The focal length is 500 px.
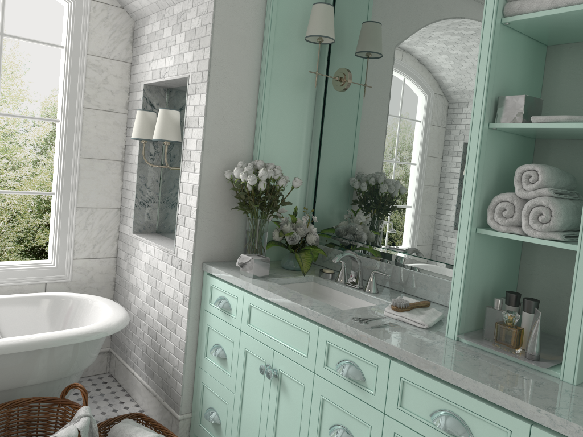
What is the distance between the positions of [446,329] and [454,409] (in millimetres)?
488

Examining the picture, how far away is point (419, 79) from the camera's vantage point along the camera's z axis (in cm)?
272

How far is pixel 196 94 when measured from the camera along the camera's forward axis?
3.02 metres

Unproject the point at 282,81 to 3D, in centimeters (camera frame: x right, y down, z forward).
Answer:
(-6, -73, 317)

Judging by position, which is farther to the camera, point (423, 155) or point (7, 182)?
point (7, 182)

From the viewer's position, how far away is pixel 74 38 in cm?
356

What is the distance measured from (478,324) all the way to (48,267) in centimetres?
294

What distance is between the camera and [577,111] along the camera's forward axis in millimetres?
2093

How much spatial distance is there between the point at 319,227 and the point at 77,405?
170cm

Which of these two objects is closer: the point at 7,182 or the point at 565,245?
the point at 565,245

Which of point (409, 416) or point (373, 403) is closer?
point (409, 416)

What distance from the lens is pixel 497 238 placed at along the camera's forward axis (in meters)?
2.11

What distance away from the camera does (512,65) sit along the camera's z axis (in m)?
2.04

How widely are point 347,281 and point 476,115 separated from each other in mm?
1246

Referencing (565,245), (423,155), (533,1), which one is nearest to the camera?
(565,245)

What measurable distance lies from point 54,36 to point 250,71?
6421mm

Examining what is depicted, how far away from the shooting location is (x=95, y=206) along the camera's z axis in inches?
149

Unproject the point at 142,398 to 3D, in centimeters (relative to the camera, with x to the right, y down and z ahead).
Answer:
(-103, 139, 348)

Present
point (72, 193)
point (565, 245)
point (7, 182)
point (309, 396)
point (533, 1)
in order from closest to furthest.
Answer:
point (565, 245) < point (533, 1) < point (309, 396) < point (72, 193) < point (7, 182)

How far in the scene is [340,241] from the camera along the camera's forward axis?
3126mm

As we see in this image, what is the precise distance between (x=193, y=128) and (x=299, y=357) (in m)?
1.49

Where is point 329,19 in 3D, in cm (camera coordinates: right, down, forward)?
(22, -105, 297)

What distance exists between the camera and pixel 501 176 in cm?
208
